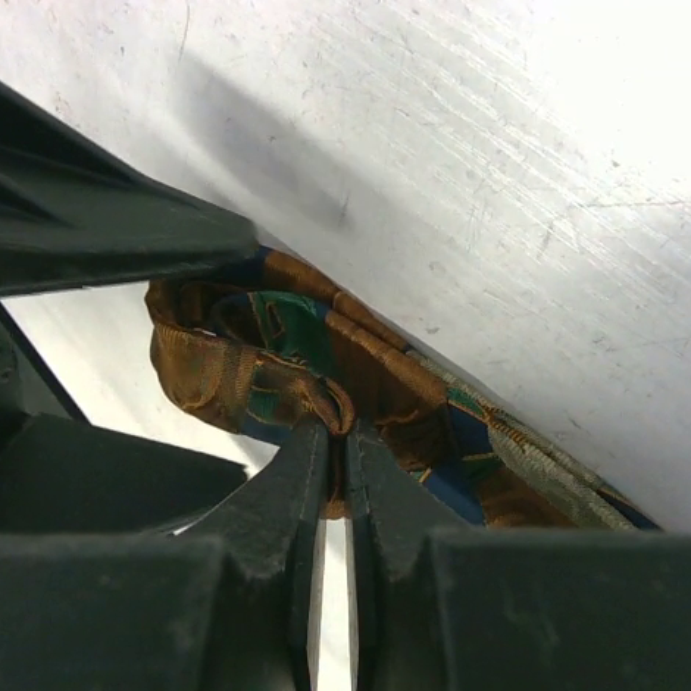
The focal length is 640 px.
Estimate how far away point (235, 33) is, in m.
0.15
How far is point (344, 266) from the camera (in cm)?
16.2
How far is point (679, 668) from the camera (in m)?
0.03
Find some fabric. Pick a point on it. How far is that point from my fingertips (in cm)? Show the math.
Where the fingertips would meet: pixel (334, 430), depth ~ 14.9 cm
Fabric: pixel (272, 352), depth ~ 14.8 cm
Forward = object depth - fingertip depth = 14.8 - 14.9 = -0.1 cm
Right of the fingertips ~ -1.4 cm
Down from the fingertips ~ -1.8 cm
Distance = sqrt(forward**2 + right**2 + down**2) = sqrt((-0.1)**2 + (-1.4)**2 + (-1.8)**2) = 2.3 cm
